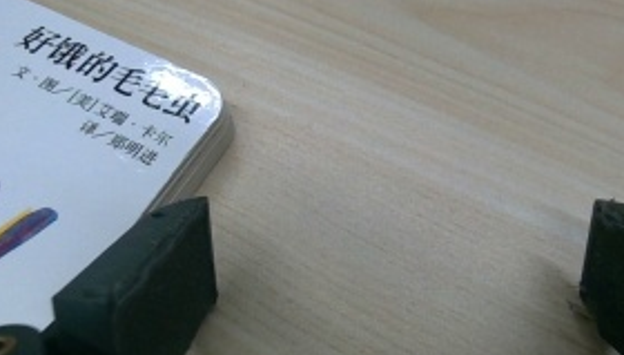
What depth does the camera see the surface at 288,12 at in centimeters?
14.7
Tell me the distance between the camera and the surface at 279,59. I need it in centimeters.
13.7
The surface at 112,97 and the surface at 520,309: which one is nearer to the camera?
surface at 520,309
